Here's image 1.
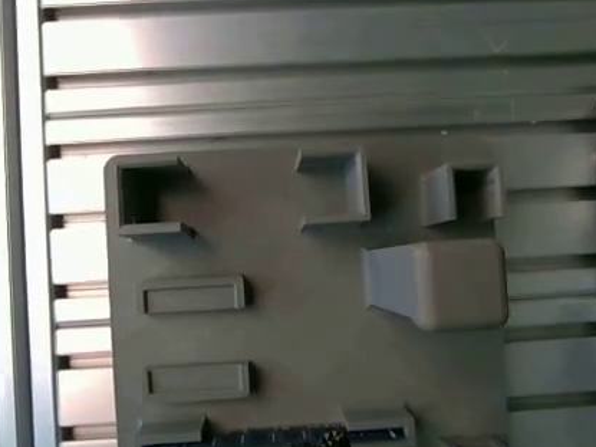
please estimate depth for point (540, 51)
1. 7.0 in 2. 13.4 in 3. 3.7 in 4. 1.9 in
2.

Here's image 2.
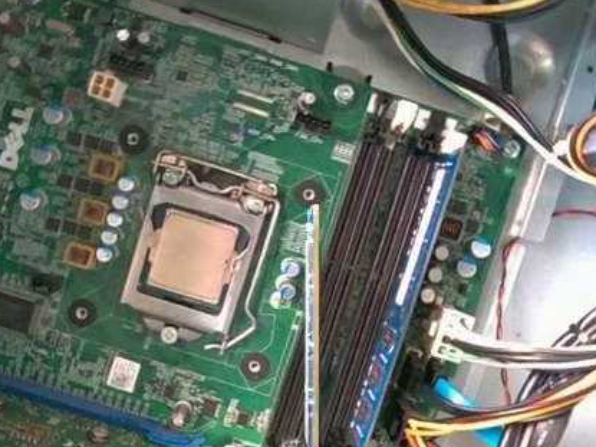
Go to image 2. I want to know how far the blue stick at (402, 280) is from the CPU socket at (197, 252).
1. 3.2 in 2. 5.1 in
1.

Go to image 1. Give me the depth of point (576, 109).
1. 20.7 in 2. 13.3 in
2.

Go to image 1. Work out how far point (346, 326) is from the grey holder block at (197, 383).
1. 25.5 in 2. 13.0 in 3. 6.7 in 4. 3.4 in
4.

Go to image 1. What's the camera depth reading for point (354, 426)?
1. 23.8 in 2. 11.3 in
2.

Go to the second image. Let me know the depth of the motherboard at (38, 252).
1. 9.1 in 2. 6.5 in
1.

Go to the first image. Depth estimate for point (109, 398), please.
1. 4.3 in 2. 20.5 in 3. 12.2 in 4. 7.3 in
3.

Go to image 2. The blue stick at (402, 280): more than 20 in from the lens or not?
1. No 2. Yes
1.

